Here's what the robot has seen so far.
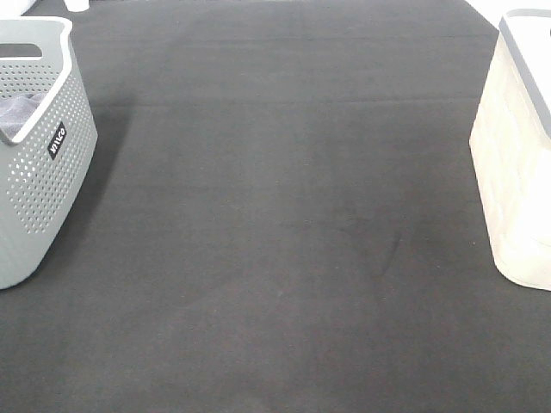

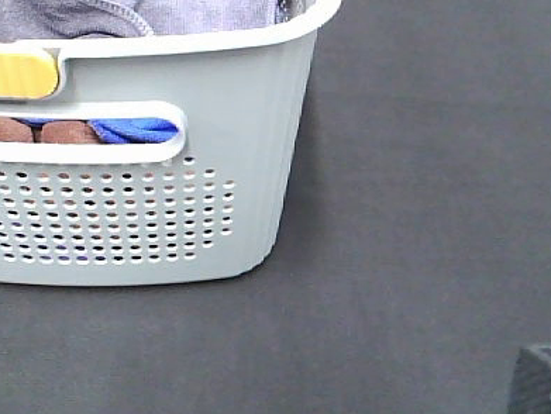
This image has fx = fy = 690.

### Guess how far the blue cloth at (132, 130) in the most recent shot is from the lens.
The distance from the camera to the blue cloth at (132, 130) in the most recent shot is 405 millimetres.

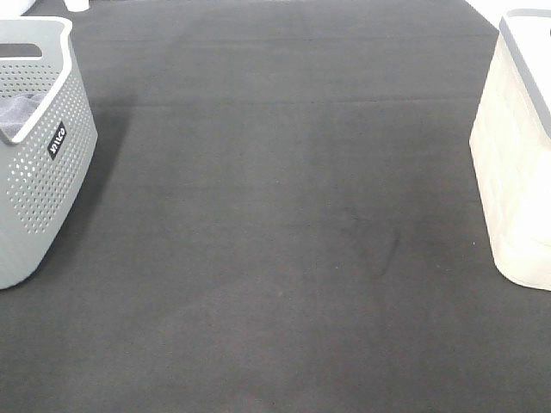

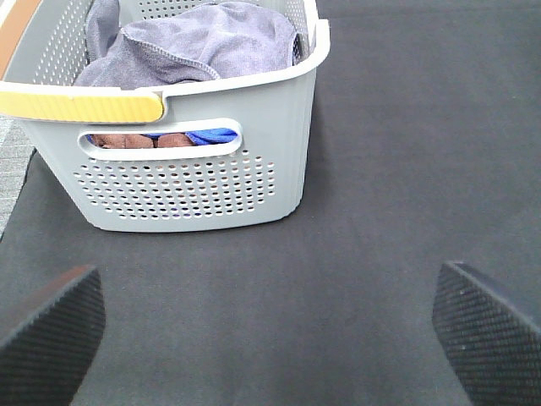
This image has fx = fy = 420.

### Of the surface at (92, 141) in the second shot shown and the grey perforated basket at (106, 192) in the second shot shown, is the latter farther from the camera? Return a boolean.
False

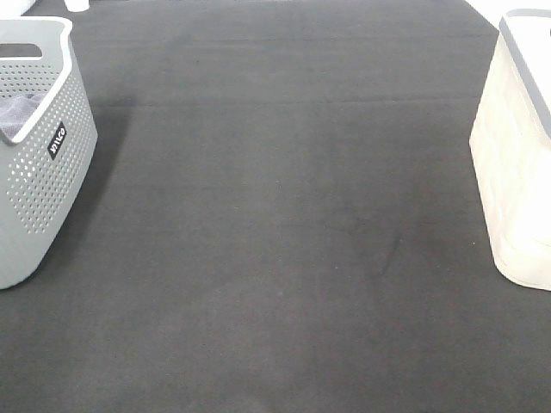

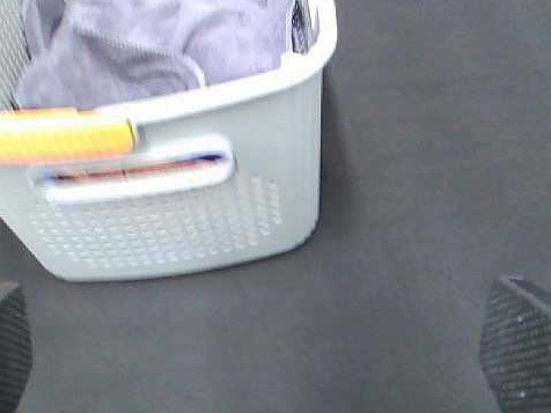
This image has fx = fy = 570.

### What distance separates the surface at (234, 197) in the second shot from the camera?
The surface at (234, 197) in the second shot lies at roughly 366 millimetres from the camera.

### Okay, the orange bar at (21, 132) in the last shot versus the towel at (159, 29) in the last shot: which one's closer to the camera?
Of the towel at (159, 29) in the last shot and the orange bar at (21, 132) in the last shot, the one nearer the lens is the orange bar.

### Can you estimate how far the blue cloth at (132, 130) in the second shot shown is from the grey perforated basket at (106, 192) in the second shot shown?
The grey perforated basket at (106, 192) in the second shot shown and the blue cloth at (132, 130) in the second shot shown are 73 millimetres apart.

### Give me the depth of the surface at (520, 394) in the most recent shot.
The surface at (520, 394) in the most recent shot has a depth from the camera of 112 millimetres.

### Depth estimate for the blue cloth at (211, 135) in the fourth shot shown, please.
Looking through the camera, the blue cloth at (211, 135) in the fourth shot shown is about 418 millimetres away.

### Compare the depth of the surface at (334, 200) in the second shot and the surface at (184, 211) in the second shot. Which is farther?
Between the surface at (334, 200) in the second shot and the surface at (184, 211) in the second shot, the more distant from the lens is the surface at (334, 200) in the second shot.

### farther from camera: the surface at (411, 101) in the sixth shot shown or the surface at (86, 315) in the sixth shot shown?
For the surface at (411, 101) in the sixth shot shown versus the surface at (86, 315) in the sixth shot shown, the deeper object is the surface at (411, 101) in the sixth shot shown.

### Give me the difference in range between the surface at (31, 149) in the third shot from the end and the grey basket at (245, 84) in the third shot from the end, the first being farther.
The extra depth of the surface at (31, 149) in the third shot from the end over the grey basket at (245, 84) in the third shot from the end is 234 millimetres.

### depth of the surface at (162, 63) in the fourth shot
The camera's distance to the surface at (162, 63) in the fourth shot comes out to 444 millimetres.

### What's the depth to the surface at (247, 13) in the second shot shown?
By my estimate, the surface at (247, 13) in the second shot shown is 486 millimetres from the camera.

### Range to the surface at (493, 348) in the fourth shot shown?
The estimated depth of the surface at (493, 348) in the fourth shot shown from the camera is 95 millimetres.

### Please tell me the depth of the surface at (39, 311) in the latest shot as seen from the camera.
The camera's distance to the surface at (39, 311) in the latest shot comes out to 451 millimetres.

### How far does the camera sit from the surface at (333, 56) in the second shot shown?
Along the camera's viewing axis, the surface at (333, 56) in the second shot shown is 594 millimetres out.

